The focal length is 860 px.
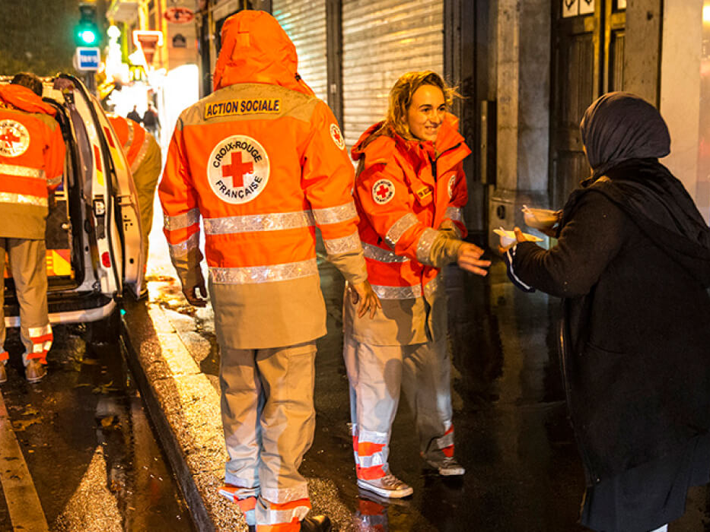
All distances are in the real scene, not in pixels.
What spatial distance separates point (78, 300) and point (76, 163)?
3.20 feet

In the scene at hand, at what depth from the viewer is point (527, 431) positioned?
14.5ft

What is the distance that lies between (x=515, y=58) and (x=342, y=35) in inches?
205

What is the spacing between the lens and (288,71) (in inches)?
126

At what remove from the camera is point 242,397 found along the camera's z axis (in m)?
3.31

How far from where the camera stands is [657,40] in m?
6.43

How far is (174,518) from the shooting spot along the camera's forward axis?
386cm

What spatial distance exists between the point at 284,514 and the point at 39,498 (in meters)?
1.46

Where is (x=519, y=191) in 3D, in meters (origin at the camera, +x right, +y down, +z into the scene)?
(1.70, -0.77, 8.88)

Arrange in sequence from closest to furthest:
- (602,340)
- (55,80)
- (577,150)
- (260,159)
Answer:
(602,340) → (260,159) → (55,80) → (577,150)

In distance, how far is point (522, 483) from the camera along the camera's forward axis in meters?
3.80

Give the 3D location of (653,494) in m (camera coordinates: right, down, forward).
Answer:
(0.90, 0.69, 2.60)

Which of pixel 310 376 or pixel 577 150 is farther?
pixel 577 150

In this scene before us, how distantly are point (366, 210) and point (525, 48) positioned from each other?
5692 millimetres

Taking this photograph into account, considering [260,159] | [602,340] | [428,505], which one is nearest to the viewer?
[602,340]

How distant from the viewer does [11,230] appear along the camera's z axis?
5310 mm

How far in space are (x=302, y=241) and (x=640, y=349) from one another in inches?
49.7

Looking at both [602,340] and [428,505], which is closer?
[602,340]

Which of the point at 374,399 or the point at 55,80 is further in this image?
the point at 55,80

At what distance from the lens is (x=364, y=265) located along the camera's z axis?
3.30m

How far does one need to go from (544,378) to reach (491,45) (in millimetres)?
5227

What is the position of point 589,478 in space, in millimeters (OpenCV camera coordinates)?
(722, 655, 2650)

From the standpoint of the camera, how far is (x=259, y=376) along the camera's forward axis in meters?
3.33
